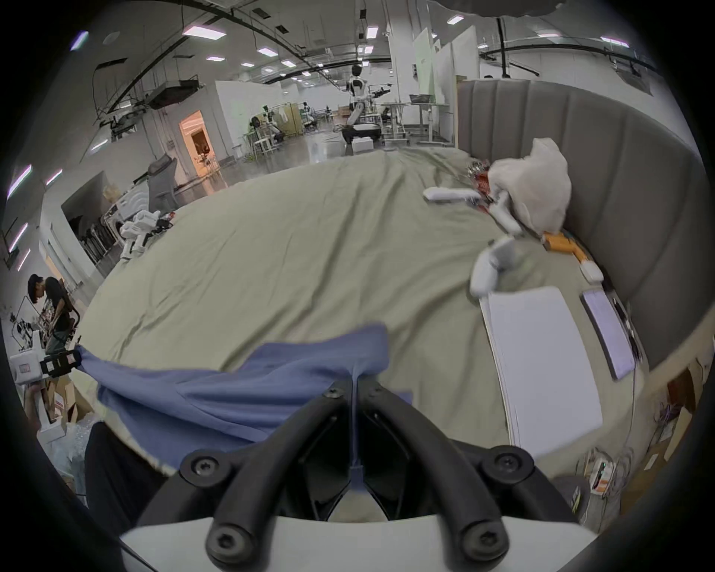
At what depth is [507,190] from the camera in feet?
1.18

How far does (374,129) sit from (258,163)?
8.660 ft

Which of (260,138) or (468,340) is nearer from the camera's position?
(468,340)

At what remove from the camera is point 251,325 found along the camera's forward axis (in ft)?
0.95

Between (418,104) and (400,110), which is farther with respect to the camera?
(400,110)

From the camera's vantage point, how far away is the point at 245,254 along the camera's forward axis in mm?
423

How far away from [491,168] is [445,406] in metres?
0.55

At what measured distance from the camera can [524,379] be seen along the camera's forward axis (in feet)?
0.59

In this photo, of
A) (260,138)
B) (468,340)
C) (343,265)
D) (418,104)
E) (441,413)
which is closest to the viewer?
(441,413)

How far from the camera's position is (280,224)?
489 millimetres

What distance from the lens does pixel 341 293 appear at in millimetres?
310

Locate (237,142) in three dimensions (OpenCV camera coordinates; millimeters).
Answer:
(-3734, -4433, 4850)

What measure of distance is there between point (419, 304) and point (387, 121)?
4714 mm

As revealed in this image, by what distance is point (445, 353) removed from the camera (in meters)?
0.23

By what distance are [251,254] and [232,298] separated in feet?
0.40

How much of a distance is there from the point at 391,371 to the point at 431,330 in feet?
0.24

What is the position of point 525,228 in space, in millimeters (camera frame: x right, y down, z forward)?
(375, -130, 366)

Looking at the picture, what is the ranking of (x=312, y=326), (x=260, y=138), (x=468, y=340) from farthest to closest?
1. (x=260, y=138)
2. (x=312, y=326)
3. (x=468, y=340)

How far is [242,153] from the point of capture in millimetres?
5095

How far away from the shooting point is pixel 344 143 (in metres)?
3.58

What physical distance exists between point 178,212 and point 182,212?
0.317ft

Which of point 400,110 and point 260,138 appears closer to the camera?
point 400,110

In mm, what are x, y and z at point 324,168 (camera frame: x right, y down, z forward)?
(-141, -490, 787)
